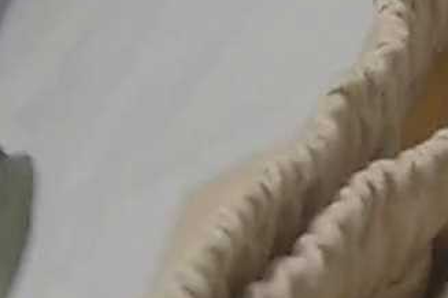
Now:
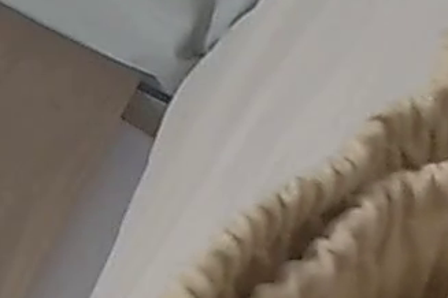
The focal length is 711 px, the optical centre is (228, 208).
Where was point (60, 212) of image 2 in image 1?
out of view
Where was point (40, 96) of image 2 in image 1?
out of view
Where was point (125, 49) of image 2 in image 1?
out of view
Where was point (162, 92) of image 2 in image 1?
out of view
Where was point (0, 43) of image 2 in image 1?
out of view
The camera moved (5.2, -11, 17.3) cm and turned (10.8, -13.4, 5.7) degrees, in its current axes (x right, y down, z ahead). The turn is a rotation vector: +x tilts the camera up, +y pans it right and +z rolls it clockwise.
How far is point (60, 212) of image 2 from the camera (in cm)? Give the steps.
Match in image 1: out of view, so can't triangulate
Estimated depth ≈ 116.5 cm
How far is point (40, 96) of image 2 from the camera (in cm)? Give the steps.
Match in image 1: out of view, so can't triangulate
Estimated depth ≈ 125.3 cm
